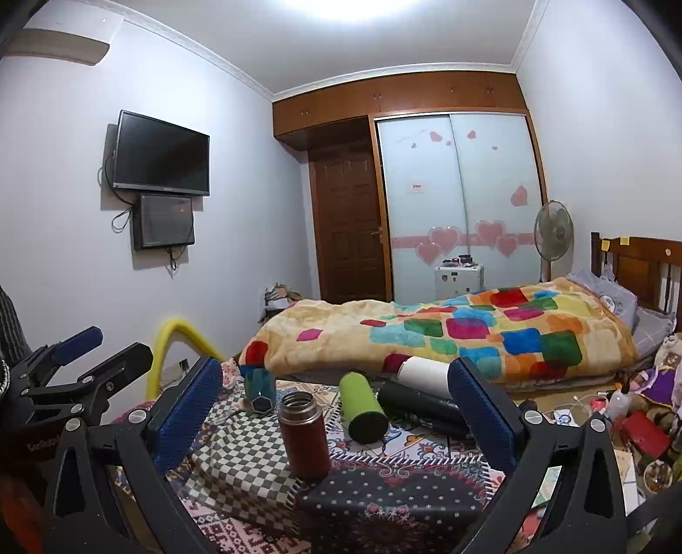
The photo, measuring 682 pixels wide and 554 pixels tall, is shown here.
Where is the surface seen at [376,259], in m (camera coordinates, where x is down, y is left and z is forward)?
(-0.194, -0.394, 2.942)

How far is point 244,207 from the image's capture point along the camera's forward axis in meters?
2.017

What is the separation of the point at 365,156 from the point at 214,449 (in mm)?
3003

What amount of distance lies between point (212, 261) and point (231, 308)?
0.367m

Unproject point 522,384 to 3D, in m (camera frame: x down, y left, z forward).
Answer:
(0.326, -0.564, 0.642)

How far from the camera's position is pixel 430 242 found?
221.8 cm

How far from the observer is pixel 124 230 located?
1009 millimetres

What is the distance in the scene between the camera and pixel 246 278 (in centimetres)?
200.8

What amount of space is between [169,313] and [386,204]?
74.40 inches

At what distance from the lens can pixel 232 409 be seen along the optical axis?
473mm

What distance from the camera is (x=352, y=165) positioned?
2.879 meters

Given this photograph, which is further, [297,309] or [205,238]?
[205,238]

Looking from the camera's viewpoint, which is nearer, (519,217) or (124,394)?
(124,394)

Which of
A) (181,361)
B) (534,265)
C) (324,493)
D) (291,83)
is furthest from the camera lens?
(291,83)

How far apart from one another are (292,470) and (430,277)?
2147mm

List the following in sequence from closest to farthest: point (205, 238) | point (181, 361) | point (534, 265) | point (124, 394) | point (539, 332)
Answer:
point (539, 332), point (124, 394), point (181, 361), point (205, 238), point (534, 265)

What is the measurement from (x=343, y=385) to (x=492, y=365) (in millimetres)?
493

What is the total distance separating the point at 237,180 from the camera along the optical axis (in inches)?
75.60

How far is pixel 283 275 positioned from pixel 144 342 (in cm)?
158.6

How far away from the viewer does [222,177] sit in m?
1.744

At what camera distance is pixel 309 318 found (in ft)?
3.527

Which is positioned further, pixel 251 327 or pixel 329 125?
pixel 329 125

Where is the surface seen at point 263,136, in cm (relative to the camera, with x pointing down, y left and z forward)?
(-135.5, 73.5, 226.2)
